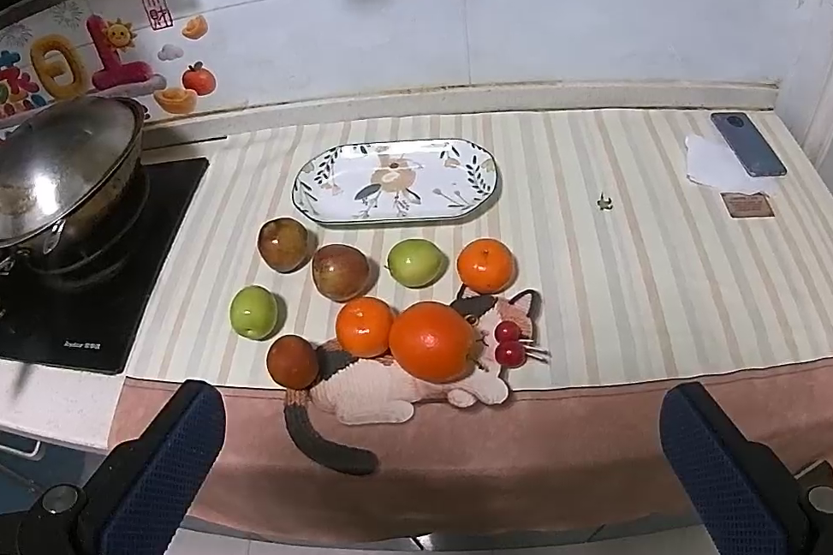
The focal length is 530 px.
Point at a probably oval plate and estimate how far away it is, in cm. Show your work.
Pixel: (408, 180)
Endpoints: (294, 185), (497, 178)
Apparent size = √((497 - 294)² + (185 - 178)²) = 203 px
Physical size ≈ 28.1 cm
Depth = focal length · physical size / apparent size = 530 · 28.1 / 203 = 73.4 cm
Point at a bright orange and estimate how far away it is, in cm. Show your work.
Pixel: (432, 338)
Endpoints: (399, 315), (467, 370)
Apparent size = √((467 - 399)² + (370 - 315)²) = 87 px
Physical size ≈ 8.7 cm
Depth = focal length · physical size / apparent size = 530 · 8.7 / 87 = 53.0 cm
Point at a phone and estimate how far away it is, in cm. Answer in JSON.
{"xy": [746, 141], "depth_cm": 73.5}
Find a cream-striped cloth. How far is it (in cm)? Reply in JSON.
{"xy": [656, 288], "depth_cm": 58.0}
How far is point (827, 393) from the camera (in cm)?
45.3
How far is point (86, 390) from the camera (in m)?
0.537
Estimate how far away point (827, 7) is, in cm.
64.0
